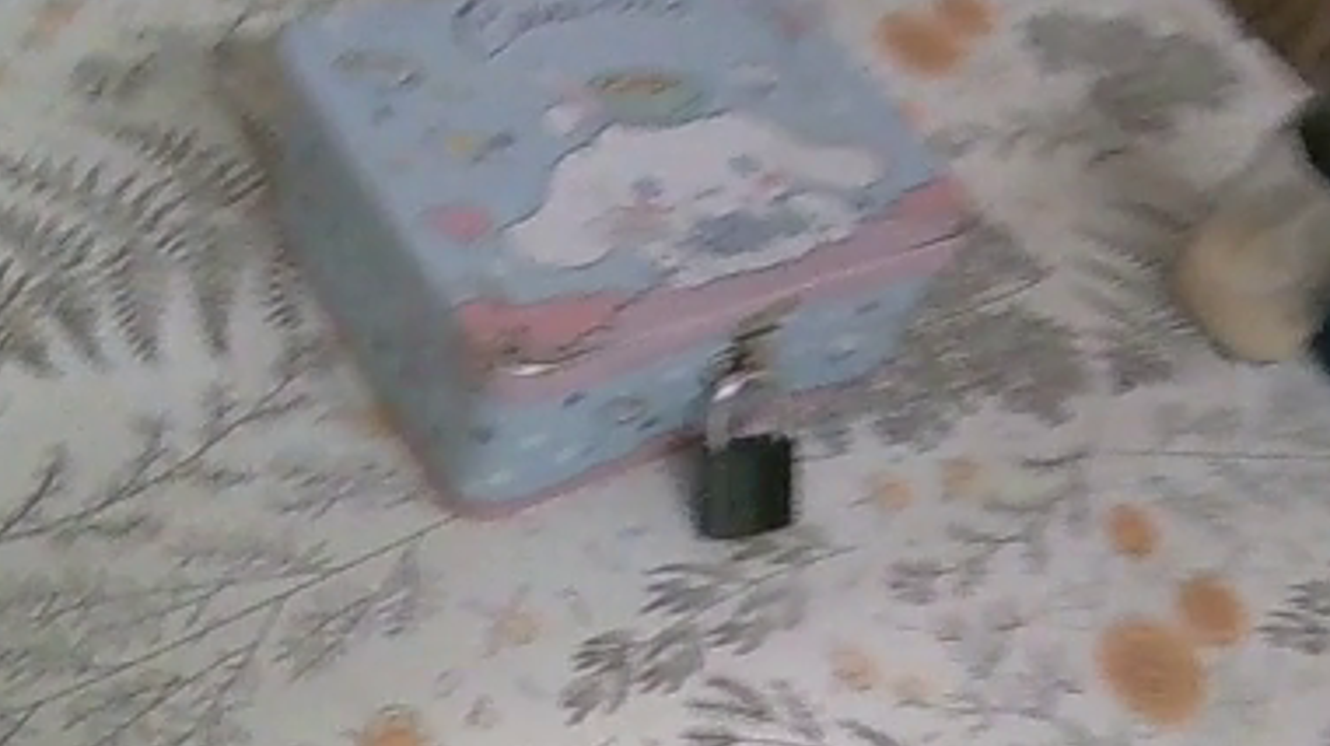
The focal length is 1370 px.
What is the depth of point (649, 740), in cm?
37.4
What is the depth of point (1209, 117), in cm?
65.7
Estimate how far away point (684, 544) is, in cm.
41.4
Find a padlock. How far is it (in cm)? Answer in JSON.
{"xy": [747, 457], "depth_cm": 40.7}
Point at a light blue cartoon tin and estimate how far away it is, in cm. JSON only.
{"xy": [551, 187], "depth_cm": 36.9}
